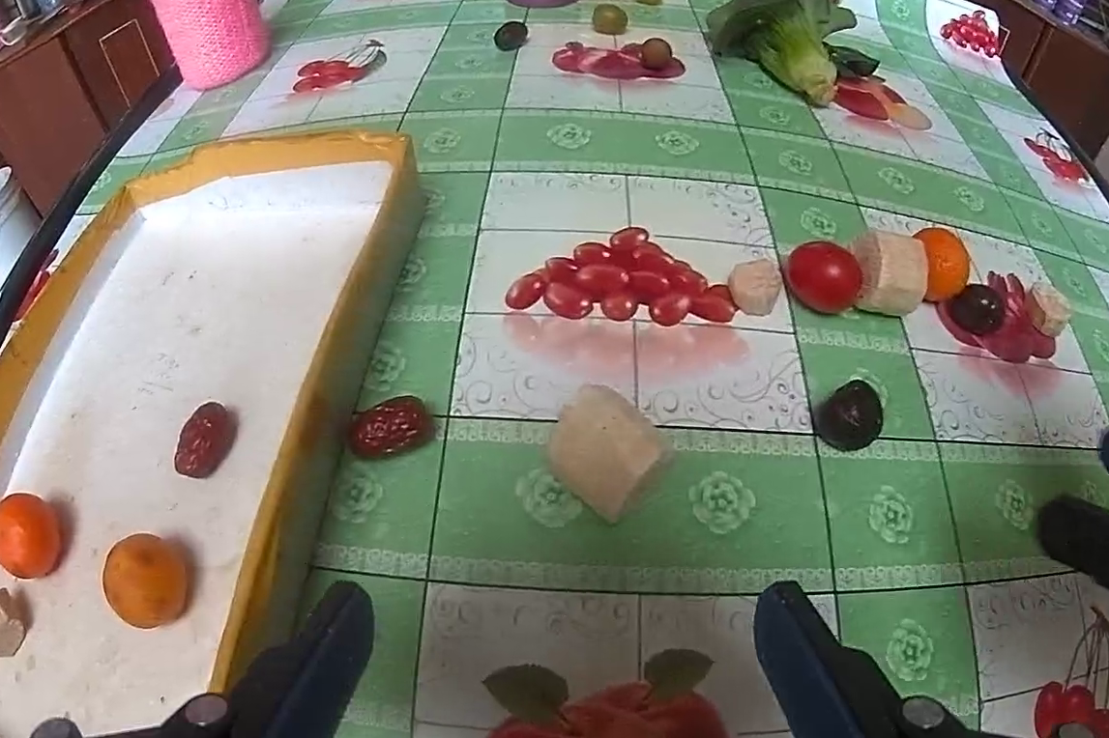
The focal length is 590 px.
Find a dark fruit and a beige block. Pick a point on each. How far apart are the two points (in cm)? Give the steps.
Dark fruit: pixel (852, 414), depth ≈ 19.2 cm
Beige block: pixel (605, 453), depth ≈ 17.4 cm
Gap across the image ≈ 9.1 cm
Depth gap = 19.2 − 17.4 = 1.8 cm
Straight-line distance = √(gap across the image² + depth gap²) = √(9.1² + 1.8²) = 9.3 cm
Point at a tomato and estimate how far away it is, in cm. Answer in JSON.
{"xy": [825, 277], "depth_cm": 21.6}
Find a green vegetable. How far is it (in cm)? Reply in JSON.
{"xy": [784, 36], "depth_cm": 30.5}
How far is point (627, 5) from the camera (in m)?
0.394
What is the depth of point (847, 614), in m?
0.175
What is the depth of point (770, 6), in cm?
29.7
